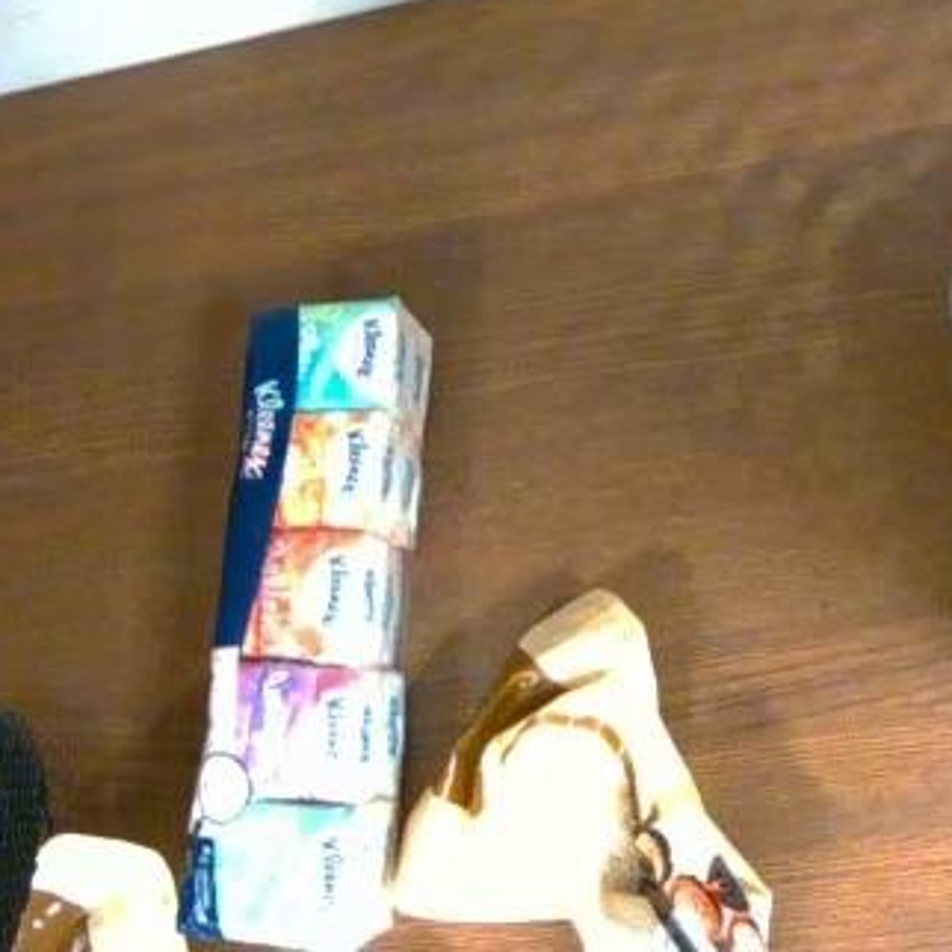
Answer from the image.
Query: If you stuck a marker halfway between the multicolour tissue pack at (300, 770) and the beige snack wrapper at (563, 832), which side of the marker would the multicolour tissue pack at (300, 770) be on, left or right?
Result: left
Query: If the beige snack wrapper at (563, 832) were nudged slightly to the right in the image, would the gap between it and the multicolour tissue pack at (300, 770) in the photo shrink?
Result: no
